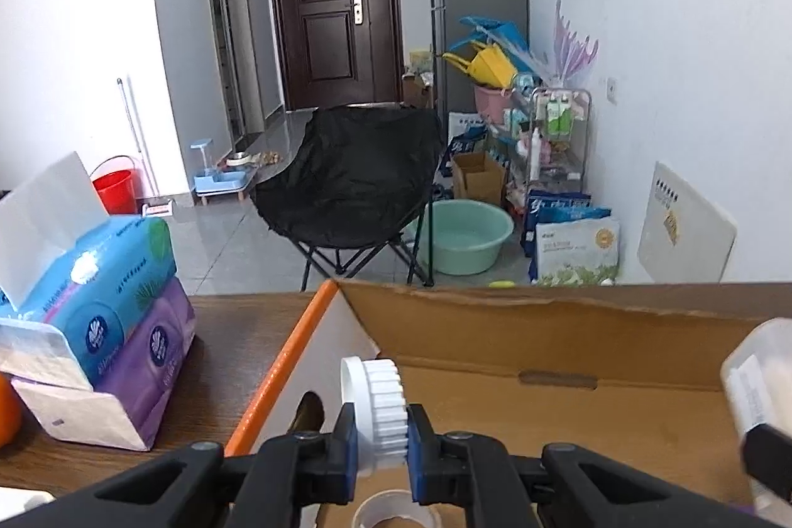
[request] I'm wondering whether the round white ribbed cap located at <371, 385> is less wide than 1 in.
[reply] yep
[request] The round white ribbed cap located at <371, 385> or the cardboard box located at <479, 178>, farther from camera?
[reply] the cardboard box
